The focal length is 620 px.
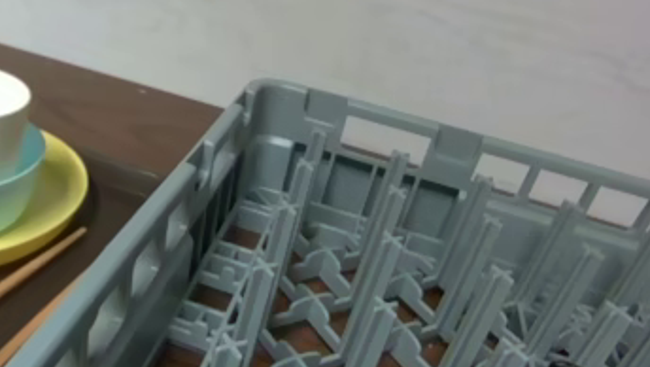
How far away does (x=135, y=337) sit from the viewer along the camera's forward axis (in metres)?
0.264

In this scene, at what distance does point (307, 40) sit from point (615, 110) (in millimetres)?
273

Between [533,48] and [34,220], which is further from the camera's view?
[533,48]

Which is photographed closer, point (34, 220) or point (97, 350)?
point (97, 350)

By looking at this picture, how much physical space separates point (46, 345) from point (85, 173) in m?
0.261

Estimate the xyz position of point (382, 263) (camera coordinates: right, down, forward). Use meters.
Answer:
(0.027, 0.040, 0.314)

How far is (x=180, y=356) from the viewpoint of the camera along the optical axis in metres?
0.318

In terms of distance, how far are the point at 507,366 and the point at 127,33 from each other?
0.499 m

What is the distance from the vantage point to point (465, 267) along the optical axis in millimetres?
378

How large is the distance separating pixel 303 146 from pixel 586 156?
10.99 inches

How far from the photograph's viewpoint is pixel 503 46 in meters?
0.564

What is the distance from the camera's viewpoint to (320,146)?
449mm

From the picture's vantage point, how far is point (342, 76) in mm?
596

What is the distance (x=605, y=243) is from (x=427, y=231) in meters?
0.113

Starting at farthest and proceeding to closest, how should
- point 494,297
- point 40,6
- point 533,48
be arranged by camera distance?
point 40,6
point 533,48
point 494,297

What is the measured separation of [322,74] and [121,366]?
399 millimetres

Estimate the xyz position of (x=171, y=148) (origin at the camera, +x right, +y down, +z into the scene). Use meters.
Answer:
(-0.135, -0.031, 0.524)

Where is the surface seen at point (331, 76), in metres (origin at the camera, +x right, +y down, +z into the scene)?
(0.004, -0.102, 0.597)

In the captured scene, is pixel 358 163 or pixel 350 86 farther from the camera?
pixel 350 86

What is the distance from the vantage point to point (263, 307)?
0.270 metres

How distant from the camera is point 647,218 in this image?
44.1cm

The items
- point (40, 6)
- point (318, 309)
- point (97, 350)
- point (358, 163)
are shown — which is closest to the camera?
point (97, 350)

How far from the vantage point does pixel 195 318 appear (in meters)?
0.336
